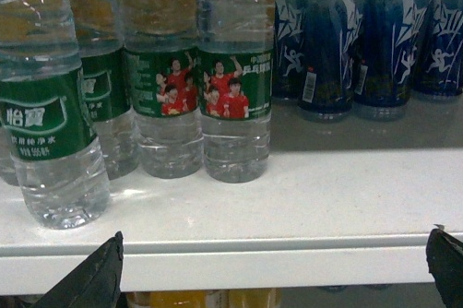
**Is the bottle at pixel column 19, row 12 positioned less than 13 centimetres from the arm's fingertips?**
No.

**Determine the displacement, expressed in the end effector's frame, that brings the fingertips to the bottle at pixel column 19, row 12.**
Left: 13.8 centimetres, up: 3.8 centimetres, forward: 15.0 centimetres.

